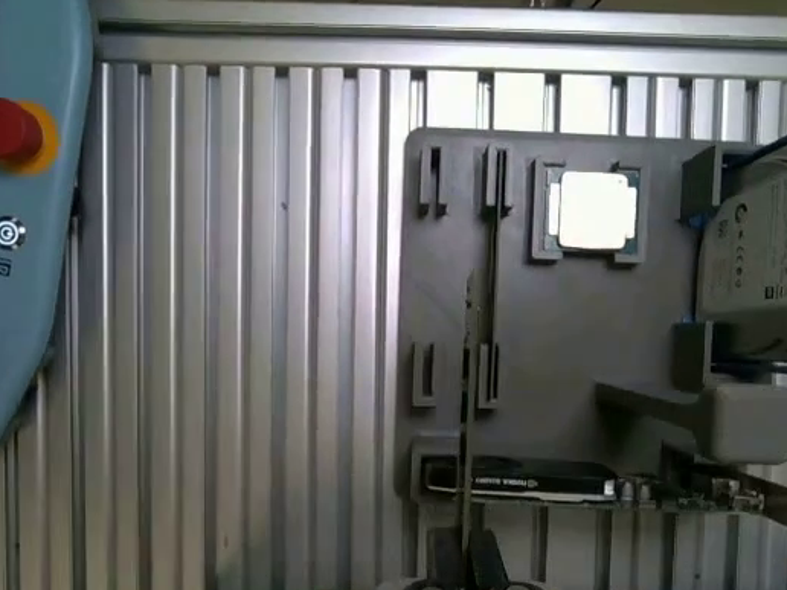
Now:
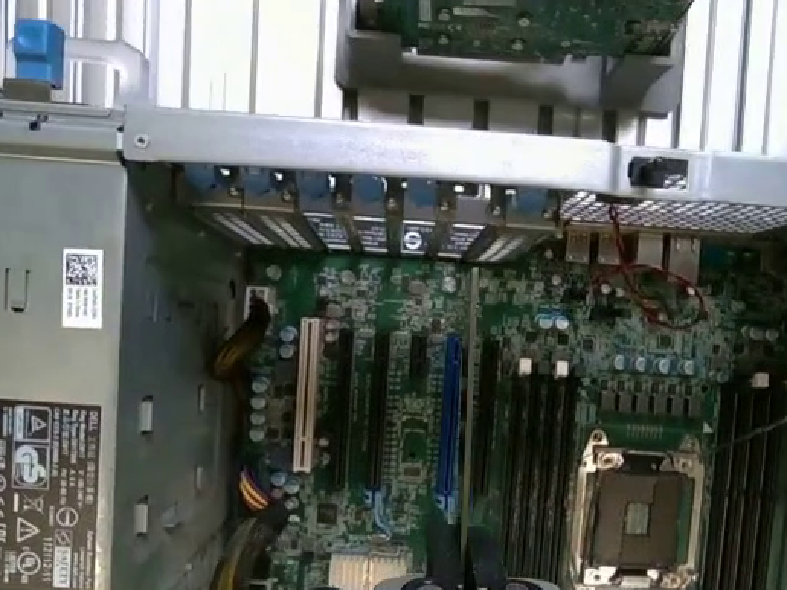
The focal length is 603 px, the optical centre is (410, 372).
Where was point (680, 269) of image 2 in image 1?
out of view
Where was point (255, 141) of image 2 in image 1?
out of view
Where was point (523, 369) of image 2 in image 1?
out of view
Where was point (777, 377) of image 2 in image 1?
out of view
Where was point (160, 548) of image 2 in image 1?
out of view
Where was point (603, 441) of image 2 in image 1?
out of view
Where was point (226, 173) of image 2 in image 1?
out of view
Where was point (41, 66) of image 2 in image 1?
out of view
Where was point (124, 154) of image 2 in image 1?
out of view
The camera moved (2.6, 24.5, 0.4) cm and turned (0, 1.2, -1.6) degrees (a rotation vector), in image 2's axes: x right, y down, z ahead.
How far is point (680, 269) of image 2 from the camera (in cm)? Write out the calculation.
Match in image 1: out of view, so can't triangulate
Depth: about 34.0 cm
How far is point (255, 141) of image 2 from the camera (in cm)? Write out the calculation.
Match in image 1: out of view, so can't triangulate
Depth: about 19.0 cm
